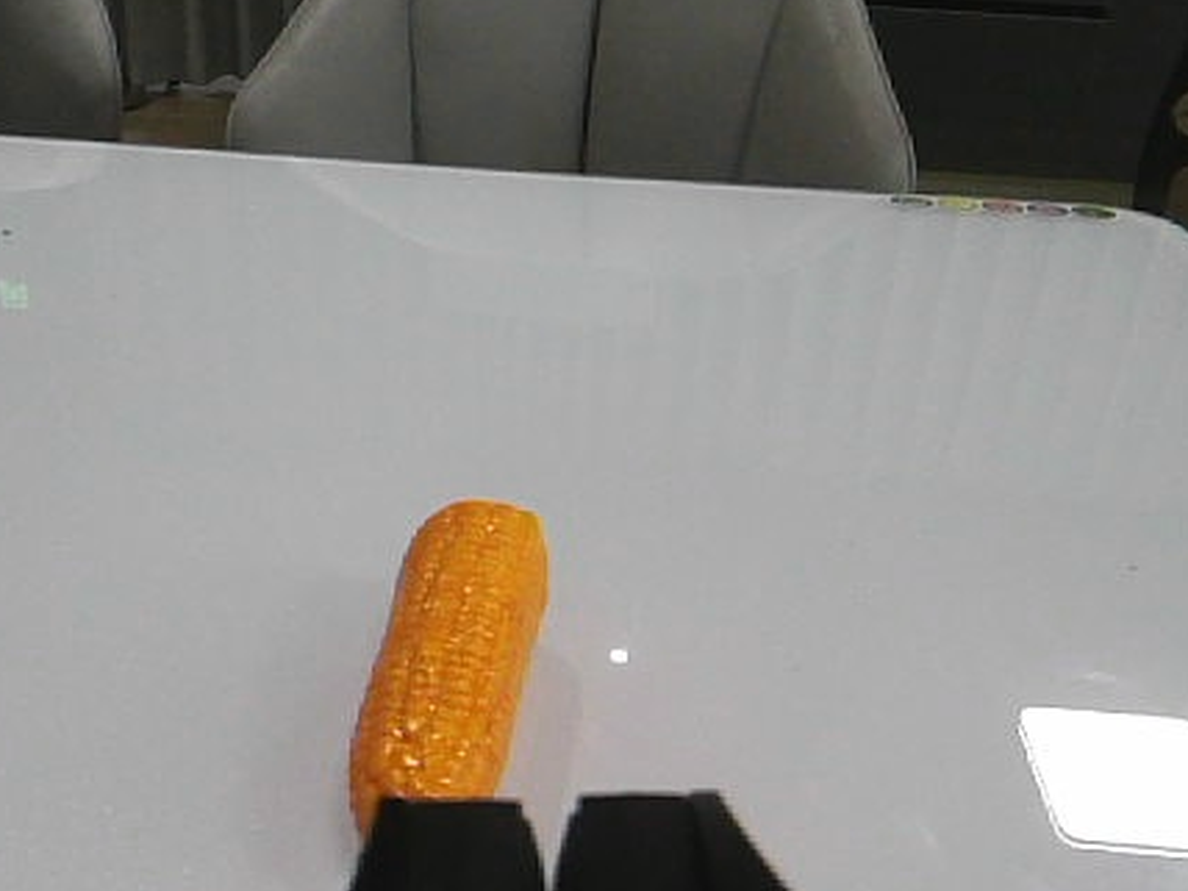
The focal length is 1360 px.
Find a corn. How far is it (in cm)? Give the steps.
Pixel: (451, 653)
Edge pixels: (379, 655), (522, 689)
Apparent span = √((522 − 379)² + (689 − 655)²) = 147 px
True span ≈ 3.9 cm
Depth = focal length × true span / apparent span = 1360 × 3.9 / 147 = 36.1 cm
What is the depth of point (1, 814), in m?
0.352
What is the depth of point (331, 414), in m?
0.560
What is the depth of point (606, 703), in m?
0.405
